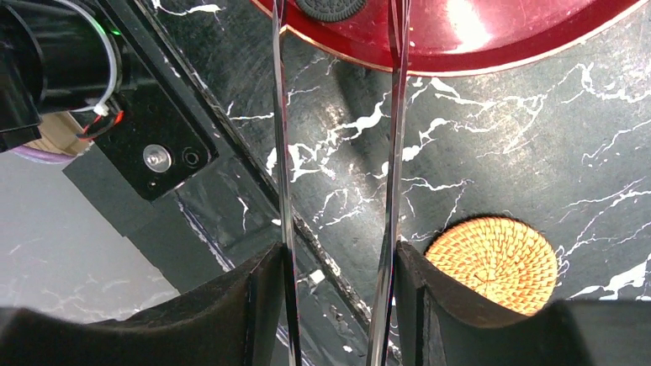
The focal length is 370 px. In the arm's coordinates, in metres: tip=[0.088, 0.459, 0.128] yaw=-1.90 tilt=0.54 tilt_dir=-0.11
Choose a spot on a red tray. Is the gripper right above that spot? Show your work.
Red tray: pixel (476, 37)
Spot straight below the gripper: (363, 177)
Offset right in the image ≈ 0.065 m
Offset up in the image ≈ 0.087 m
Image right, in the arm's axes = (cos(yaw), sin(yaw)) = (cos(-1.90), sin(-1.90)) = (-0.323, -0.946)
Image up, in the arm's axes = (-sin(yaw), cos(yaw)) = (0.946, -0.323)
Move = offset right * image right + offset up * image up = 0.065 * (-0.323, -0.946) + 0.087 * (0.946, -0.323) = (0.061, -0.090) m
New position = tip + move = (0.088, 0.459) + (0.061, -0.090) = (0.149, 0.369) m
Length of the move = sqrt(0.061^2 + (-0.090)^2) = 0.109 m
Lined up (within 0.02 m)? 0.109 >= 0.02, so no
